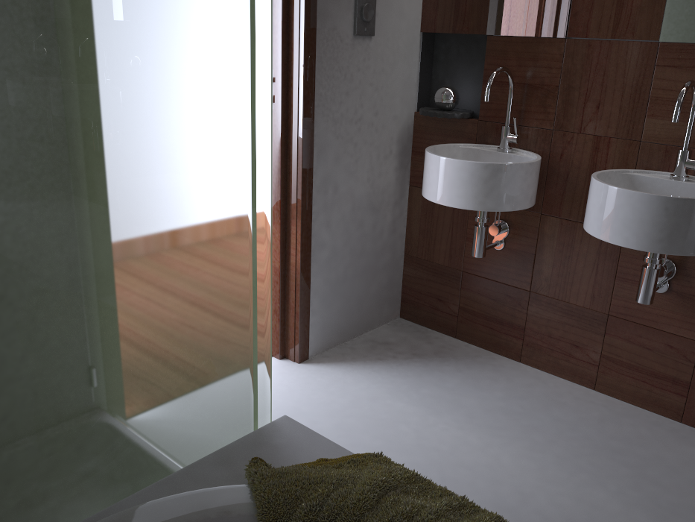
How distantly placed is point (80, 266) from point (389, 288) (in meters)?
2.07

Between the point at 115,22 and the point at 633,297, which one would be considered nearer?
the point at 115,22

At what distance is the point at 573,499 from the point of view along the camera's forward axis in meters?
1.92

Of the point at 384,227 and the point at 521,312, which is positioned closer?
the point at 521,312

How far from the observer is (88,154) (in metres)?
0.99

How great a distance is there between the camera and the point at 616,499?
193 centimetres

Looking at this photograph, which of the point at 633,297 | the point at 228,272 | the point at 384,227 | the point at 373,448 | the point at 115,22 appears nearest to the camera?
the point at 115,22

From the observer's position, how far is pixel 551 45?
2.36 metres

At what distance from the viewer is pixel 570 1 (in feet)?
7.46

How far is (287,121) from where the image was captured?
238 cm

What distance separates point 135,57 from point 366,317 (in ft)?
6.65

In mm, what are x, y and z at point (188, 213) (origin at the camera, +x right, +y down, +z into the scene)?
(-276, -82, 1153)

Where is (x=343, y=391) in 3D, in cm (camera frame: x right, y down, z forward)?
(-2, 48, 245)

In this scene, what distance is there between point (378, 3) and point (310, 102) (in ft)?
1.61

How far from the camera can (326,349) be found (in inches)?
109

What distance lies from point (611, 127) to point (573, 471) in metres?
1.16

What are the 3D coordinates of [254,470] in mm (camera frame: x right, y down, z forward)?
(-166, 372, 1173)

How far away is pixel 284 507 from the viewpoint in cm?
110

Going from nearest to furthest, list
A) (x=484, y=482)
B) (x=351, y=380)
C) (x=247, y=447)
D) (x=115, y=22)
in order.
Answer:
(x=115, y=22)
(x=247, y=447)
(x=484, y=482)
(x=351, y=380)

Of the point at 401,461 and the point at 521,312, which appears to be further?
the point at 521,312

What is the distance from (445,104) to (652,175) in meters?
0.85

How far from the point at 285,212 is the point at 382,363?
73cm

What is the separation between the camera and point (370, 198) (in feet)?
8.96
